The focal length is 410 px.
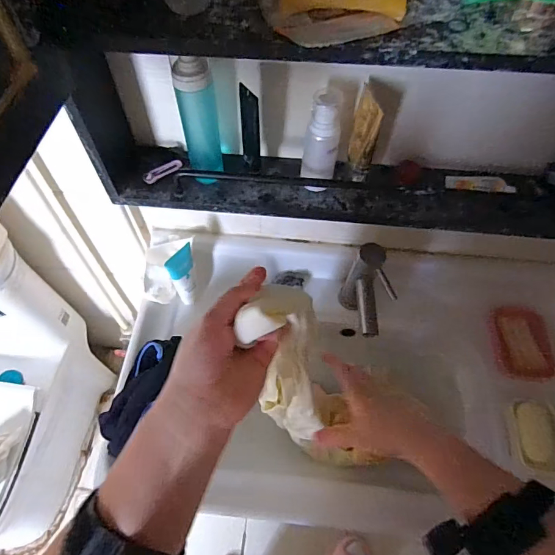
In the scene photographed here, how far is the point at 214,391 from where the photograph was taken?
28.3 centimetres

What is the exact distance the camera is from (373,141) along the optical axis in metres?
0.50

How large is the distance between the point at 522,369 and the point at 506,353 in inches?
1.47

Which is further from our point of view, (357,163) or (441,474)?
(357,163)

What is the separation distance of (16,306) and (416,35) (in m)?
1.02

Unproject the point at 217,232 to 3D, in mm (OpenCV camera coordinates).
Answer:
(-119, -89, 794)

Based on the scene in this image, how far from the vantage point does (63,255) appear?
0.99 m

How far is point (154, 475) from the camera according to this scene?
26.5 cm

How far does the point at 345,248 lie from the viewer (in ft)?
2.65

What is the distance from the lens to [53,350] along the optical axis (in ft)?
3.52

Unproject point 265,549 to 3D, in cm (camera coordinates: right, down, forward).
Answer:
(-3.8, 80.2, 122.4)

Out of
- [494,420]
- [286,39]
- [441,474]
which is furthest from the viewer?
[494,420]

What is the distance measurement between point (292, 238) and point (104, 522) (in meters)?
0.61

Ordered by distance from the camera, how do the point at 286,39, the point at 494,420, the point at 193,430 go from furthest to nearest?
the point at 494,420
the point at 286,39
the point at 193,430

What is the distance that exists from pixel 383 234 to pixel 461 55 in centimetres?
46.2

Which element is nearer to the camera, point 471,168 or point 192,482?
point 192,482

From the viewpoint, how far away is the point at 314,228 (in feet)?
2.62

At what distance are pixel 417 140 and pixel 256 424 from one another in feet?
2.07

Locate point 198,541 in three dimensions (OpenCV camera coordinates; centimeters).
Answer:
(-23.6, 78.3, 122.3)

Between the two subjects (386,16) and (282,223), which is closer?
(386,16)

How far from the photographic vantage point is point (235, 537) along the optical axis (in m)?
1.24

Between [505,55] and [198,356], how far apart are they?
356 mm

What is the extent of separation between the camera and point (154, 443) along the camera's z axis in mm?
272
